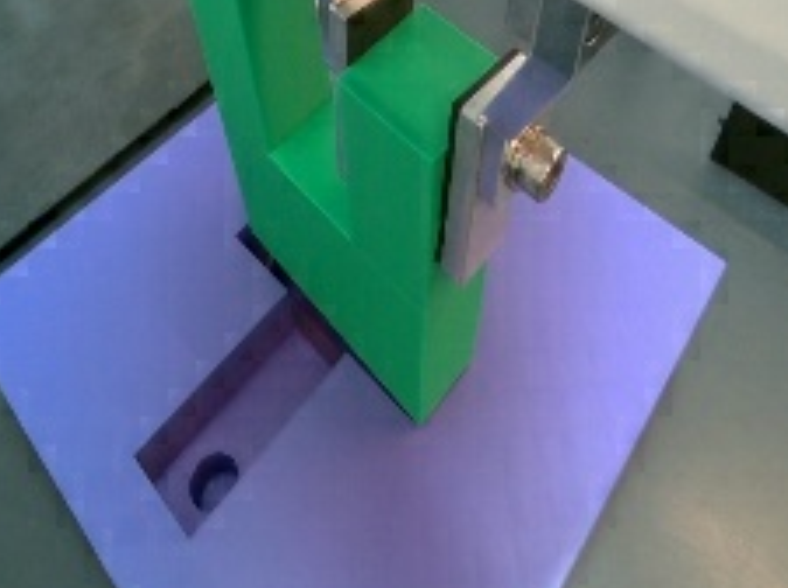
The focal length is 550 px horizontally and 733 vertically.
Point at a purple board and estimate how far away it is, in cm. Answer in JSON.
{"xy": [376, 582], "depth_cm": 17.4}
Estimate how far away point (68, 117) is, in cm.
32.1
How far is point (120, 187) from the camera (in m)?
0.26
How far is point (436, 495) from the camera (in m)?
0.19
